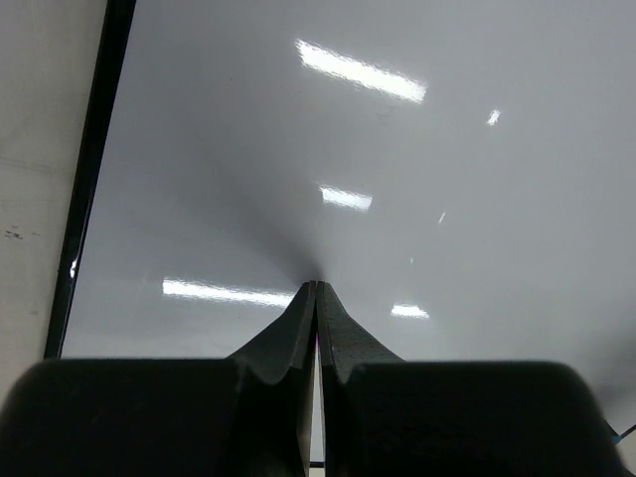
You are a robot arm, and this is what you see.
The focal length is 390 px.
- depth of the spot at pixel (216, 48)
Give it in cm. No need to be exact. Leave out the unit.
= 10
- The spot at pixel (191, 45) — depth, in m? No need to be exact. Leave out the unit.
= 0.10
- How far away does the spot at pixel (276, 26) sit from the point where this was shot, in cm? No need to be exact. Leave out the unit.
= 10
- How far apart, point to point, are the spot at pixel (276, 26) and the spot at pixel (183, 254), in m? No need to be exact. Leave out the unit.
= 0.08
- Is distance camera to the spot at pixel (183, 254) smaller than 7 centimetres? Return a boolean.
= false
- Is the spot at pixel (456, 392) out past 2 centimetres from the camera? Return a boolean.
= true
